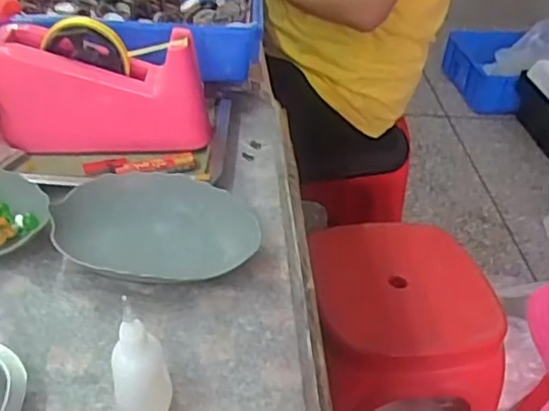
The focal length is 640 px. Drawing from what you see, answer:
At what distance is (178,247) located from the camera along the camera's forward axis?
1.741 ft

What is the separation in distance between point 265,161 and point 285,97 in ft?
1.59

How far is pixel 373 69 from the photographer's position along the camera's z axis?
1049 mm

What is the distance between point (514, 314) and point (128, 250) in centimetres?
77.8

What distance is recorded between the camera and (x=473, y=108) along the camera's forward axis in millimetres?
2208

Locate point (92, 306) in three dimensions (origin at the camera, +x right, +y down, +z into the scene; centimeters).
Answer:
(-13.6, 7.5, 47.0)

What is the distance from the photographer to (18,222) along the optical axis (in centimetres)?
52.2

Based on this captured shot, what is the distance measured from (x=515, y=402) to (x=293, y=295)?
2.164ft

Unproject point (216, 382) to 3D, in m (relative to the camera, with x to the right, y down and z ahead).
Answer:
(-0.040, 0.120, 0.429)

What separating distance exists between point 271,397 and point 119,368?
110mm

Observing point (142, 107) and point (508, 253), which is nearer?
point (142, 107)

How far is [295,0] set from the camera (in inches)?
39.00

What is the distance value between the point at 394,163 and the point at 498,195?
79.2 centimetres

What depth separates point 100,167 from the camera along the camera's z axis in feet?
1.97

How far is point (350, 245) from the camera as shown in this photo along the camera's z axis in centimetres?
96.3

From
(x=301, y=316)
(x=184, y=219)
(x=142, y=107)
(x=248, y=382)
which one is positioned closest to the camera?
(x=248, y=382)

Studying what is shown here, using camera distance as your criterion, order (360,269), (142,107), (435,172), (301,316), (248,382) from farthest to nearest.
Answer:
(435,172)
(360,269)
(142,107)
(301,316)
(248,382)

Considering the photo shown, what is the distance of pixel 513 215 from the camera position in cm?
179.3

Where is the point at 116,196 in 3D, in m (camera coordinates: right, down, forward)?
(-0.134, -0.007, 0.543)

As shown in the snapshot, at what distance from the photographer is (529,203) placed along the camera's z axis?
1.83m

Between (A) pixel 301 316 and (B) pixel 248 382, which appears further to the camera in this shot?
(A) pixel 301 316

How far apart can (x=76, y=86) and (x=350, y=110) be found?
1.929 ft
